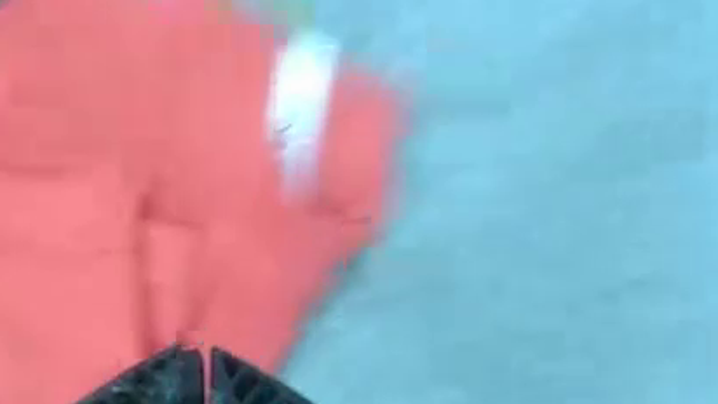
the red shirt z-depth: 8 inches
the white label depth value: 9 inches
